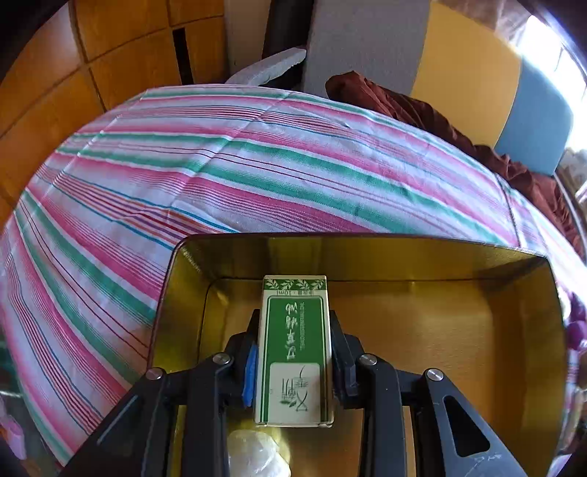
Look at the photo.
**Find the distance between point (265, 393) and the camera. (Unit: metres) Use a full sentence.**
The distance between the lens and point (265, 393) is 0.079 m.

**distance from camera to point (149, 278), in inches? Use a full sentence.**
The camera sees point (149, 278) at a depth of 5.5 in.

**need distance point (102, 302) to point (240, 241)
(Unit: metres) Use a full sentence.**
The direct distance between point (102, 302) and point (240, 241) works out to 0.136 m.

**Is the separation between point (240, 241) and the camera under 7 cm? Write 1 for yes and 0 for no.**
0

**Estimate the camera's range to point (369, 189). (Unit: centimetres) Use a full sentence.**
Point (369, 189) is at a depth of 18.0 cm.

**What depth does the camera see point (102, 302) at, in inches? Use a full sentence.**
The depth of point (102, 302) is 5.0 in.

